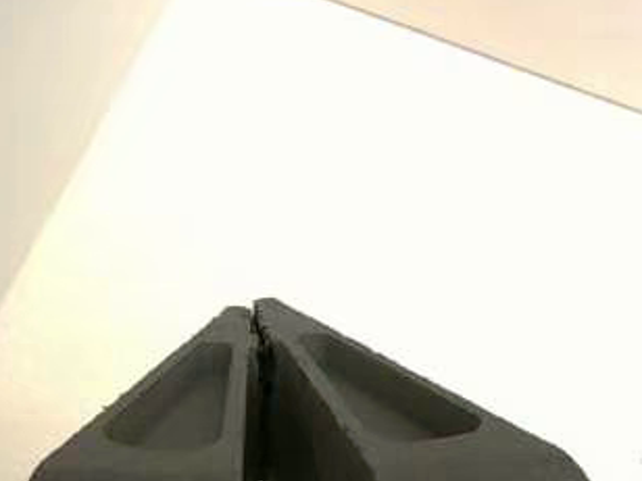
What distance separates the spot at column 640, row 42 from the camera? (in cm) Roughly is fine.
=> It's about 57 centimeters away.
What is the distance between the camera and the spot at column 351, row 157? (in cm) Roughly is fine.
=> The spot at column 351, row 157 sits about 56 centimeters away.
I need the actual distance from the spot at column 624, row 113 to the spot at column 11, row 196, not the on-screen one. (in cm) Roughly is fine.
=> approx 39 centimeters
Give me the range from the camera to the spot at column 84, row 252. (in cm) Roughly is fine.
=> I'd estimate 50 centimeters.
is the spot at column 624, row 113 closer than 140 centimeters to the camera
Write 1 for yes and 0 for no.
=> 1
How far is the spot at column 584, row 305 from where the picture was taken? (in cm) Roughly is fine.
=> That's 54 centimeters.
